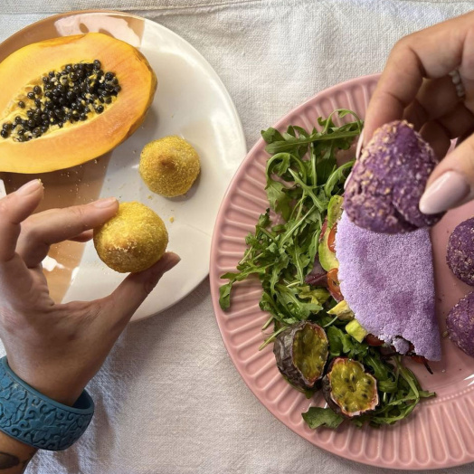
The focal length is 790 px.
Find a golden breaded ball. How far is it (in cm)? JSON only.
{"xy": [131, 239], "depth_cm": 57.7}
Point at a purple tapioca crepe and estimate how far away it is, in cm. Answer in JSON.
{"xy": [390, 285], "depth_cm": 62.9}
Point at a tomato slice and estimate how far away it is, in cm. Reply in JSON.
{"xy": [334, 285], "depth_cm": 63.0}
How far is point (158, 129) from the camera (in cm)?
67.4
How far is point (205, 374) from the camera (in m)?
0.681
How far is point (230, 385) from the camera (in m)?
0.679
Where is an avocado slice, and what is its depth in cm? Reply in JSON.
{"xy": [323, 244], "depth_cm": 63.1}
